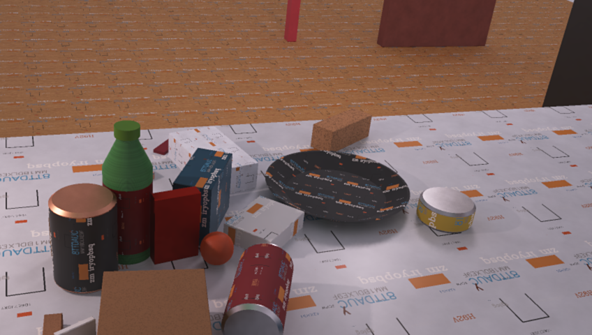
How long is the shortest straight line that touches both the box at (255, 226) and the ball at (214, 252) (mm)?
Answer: 25
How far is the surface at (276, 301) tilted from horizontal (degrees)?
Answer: 40
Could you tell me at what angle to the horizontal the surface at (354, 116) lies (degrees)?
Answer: 0
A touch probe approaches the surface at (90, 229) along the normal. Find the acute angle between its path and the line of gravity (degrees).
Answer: 90
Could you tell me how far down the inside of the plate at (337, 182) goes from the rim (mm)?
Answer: 19
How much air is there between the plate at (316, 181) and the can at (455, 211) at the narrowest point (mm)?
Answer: 13
